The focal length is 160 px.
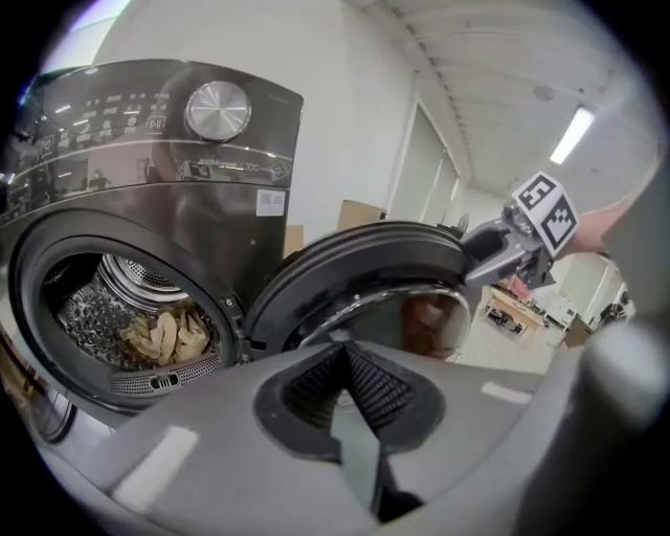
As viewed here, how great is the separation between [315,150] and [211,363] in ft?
3.66

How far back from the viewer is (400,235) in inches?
6.42

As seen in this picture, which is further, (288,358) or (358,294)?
(358,294)

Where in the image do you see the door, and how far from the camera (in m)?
(366, 273), 0.162 m

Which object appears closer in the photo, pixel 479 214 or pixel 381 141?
pixel 381 141

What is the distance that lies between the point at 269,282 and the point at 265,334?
0.232 feet

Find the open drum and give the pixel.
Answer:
(157, 326)

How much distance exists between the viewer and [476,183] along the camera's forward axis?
3542 mm

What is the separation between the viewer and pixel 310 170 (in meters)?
0.89

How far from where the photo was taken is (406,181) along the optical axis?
1.88 meters

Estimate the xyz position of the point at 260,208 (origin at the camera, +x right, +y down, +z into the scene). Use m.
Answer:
(-0.098, -0.072, 0.180)

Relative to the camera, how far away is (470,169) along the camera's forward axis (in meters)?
3.07

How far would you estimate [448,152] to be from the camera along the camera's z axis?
2382mm

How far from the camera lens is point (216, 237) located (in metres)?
0.16

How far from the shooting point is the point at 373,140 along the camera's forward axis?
3.555ft

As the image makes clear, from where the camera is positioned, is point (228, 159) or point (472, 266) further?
point (472, 266)

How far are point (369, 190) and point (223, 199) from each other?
1.38 metres

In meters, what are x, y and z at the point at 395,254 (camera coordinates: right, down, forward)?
(0.060, -0.012, 0.161)

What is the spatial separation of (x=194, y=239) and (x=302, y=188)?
2.969ft
